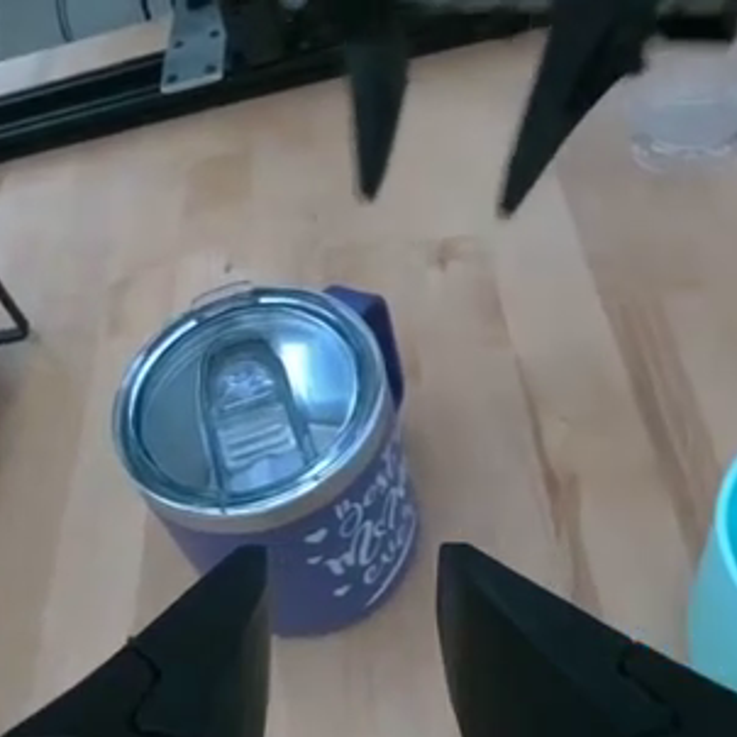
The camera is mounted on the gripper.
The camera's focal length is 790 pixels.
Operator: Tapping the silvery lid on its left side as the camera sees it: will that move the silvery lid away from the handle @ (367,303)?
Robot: No.
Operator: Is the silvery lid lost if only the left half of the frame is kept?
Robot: No.
